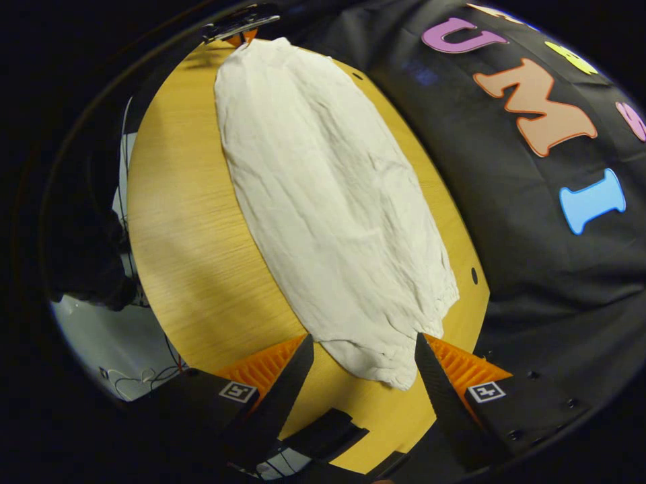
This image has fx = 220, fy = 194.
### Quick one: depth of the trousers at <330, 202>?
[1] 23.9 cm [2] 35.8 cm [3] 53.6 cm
1

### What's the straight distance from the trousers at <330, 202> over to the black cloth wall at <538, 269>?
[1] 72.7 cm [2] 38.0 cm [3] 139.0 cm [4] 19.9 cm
1

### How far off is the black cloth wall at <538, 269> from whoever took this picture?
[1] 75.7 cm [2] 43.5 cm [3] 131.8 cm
2

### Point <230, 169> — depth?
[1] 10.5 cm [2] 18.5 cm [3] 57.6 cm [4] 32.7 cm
2

